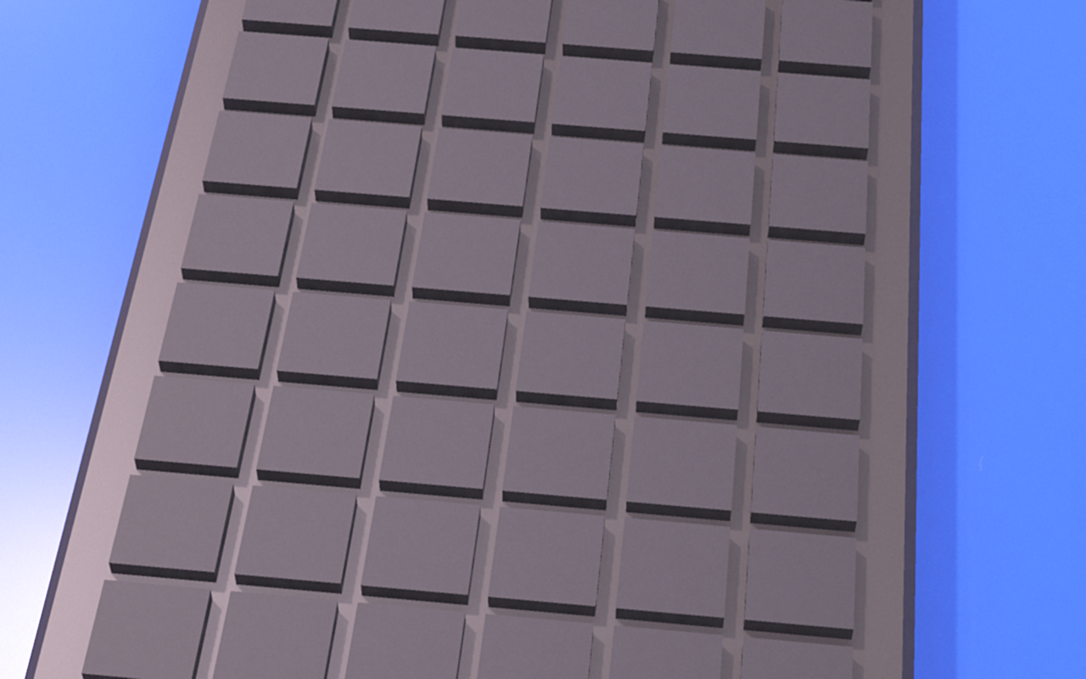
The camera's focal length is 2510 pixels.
Question: The spot at pixel (693, 533) is how far from the camera? [centimeters] Roughly is fine. Leave out the unit.
Answer: 38

Question: how far between the spot at pixel (741, 326) and the spot at pixel (905, 458)
[centimeters] Roughly is fine. Leave out the unit.
Answer: 4

Question: Give me the depth of the spot at pixel (217, 566). [centimeters] Roughly is fine. Leave out the unit.
Answer: 38

Question: Tell me the distance from the viewpoint to the spot at pixel (119, 585). [centimeters] Roughly is fine. Leave out the unit.
Answer: 37

Question: For this image, determine the depth of the spot at pixel (622, 154). [centimeters] Roughly is fine. Leave out the unit.
Answer: 42

Question: Estimate the distance between the camera and the spot at pixel (390, 345). [centimeters] Roughly is fine. Leave out the unit.
Answer: 40

